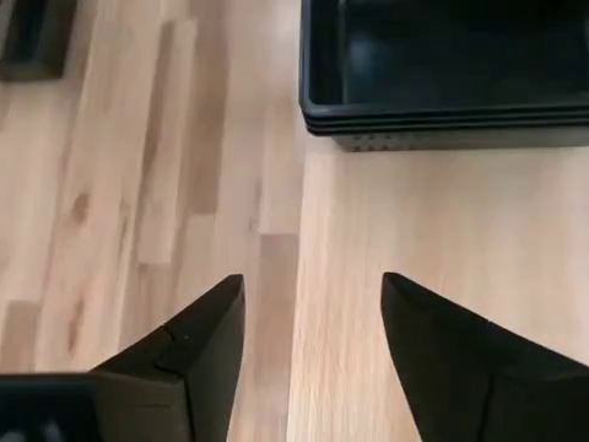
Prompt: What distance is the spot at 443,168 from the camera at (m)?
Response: 0.371 m

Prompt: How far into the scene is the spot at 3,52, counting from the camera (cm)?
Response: 47.7 cm

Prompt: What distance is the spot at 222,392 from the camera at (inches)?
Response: 3.1 in

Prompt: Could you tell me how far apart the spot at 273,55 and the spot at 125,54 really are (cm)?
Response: 17.6 cm

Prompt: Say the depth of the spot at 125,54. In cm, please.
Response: 45.4 cm

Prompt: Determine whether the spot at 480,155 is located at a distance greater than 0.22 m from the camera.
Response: yes

